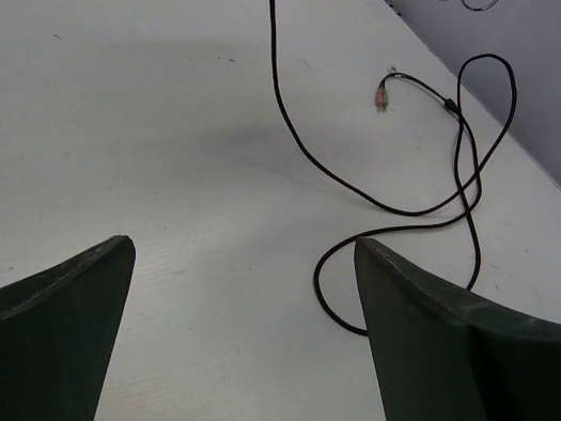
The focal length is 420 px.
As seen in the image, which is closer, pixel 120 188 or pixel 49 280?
pixel 49 280

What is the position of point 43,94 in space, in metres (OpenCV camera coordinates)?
(-0.239, -0.117, 0.404)

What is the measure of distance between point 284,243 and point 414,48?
493mm

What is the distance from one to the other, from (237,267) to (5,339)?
0.964 ft

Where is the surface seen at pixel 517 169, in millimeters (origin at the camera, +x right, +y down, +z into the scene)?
(330, -58, 598)

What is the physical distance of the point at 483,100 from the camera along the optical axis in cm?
73.1

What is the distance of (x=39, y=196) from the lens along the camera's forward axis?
34.2 cm

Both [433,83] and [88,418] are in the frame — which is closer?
[88,418]

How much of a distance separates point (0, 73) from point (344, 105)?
398 millimetres

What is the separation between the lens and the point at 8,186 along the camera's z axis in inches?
13.30

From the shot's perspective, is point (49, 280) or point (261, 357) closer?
point (49, 280)

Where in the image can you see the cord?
(271, 25)

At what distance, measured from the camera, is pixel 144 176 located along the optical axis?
0.389 meters

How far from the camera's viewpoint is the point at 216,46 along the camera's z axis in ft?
1.774

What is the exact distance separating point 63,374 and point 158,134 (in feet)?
1.163

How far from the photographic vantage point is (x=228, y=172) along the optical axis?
1.395ft

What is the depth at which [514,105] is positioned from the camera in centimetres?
68.8

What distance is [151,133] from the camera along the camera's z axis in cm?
42.1
